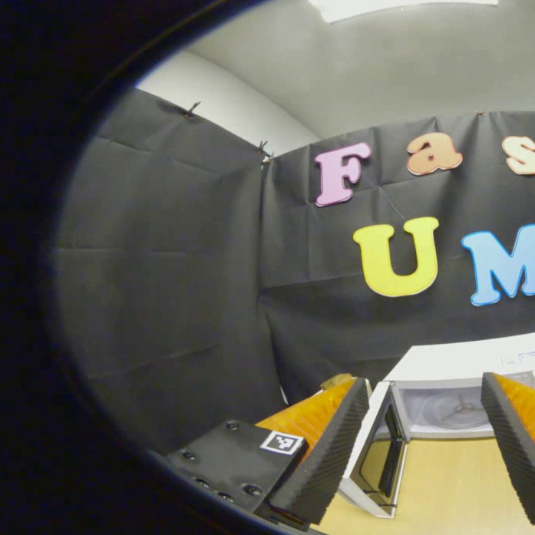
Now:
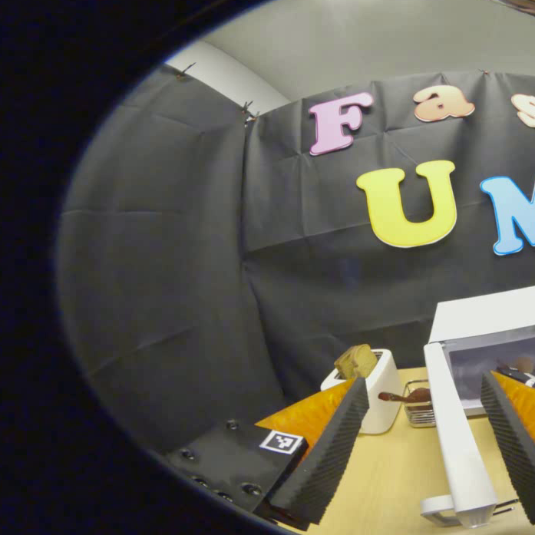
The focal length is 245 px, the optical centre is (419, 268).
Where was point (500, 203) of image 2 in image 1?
[480, 258]
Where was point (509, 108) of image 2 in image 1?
[499, 154]
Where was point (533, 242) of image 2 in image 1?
[511, 293]
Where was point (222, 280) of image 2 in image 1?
[242, 312]
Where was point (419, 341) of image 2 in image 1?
hidden
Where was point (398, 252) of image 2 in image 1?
[387, 300]
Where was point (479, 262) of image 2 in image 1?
[459, 310]
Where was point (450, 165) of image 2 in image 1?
[435, 222]
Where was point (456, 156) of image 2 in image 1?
[442, 211]
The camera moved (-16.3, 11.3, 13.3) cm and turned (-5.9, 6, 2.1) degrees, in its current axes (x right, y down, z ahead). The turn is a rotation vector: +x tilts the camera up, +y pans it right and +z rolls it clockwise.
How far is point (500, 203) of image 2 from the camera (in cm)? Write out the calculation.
Match in image 1: (480, 258)
Lens distortion: too large to triangulate
Depth by eye ≈ 85.6 cm
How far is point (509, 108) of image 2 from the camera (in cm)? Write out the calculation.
Match in image 1: (499, 154)
Lens distortion: too large to triangulate
Depth by eye ≈ 87.4 cm
